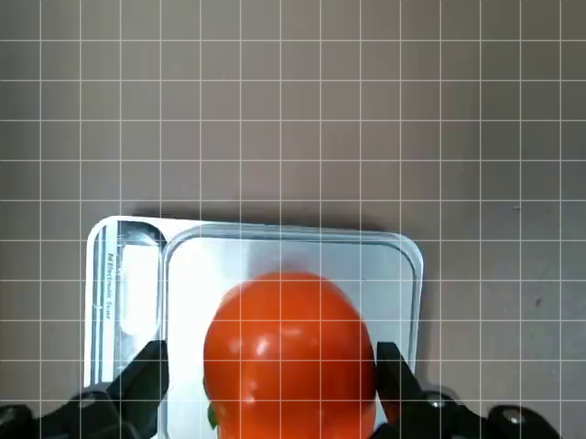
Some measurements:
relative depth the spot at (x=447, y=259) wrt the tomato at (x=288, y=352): 4 inches.
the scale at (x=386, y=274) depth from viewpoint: 8 inches.
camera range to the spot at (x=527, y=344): 9 inches.
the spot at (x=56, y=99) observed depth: 9 inches.
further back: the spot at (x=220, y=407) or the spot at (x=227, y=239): The spot at (x=227, y=239).
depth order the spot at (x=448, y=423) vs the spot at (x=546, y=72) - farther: The spot at (x=546, y=72).
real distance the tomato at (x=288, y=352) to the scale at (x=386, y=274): 4 inches.
